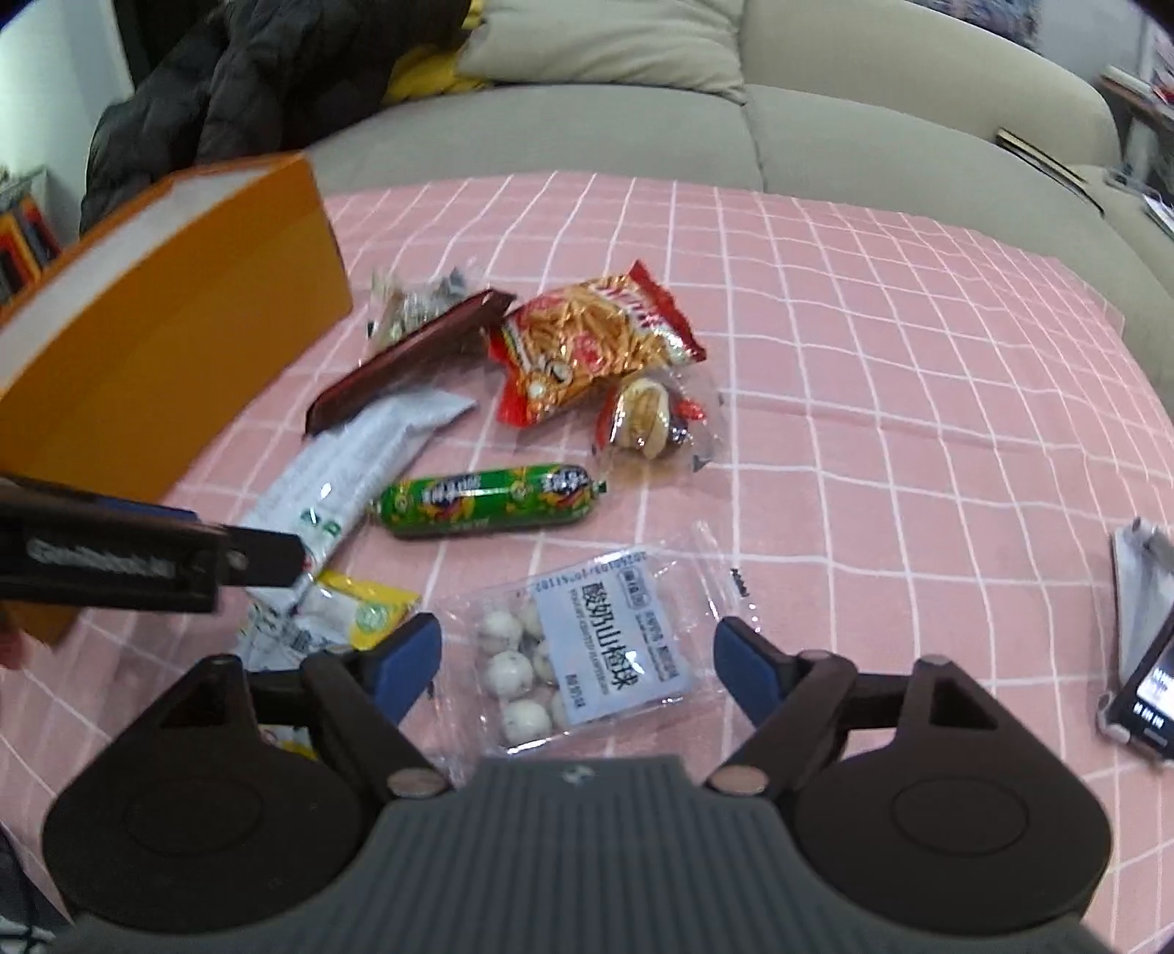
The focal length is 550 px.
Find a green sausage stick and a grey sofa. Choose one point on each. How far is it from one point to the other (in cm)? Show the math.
Green sausage stick: at (489, 500), depth ≈ 20.8 cm
Grey sofa: at (844, 111), depth ≈ 61.8 cm
Difference across the image ≈ 73.3 cm
Depth difference = 61.8 − 20.8 = 41.0 cm
Straight-line distance = √(difference across the image² + depth difference²) = √(73.3² + 41.0²) = 84.0 cm
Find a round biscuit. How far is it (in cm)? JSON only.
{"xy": [657, 429], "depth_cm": 22.3}
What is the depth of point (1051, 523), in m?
0.196
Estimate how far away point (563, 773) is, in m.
0.058
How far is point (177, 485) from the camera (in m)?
0.243
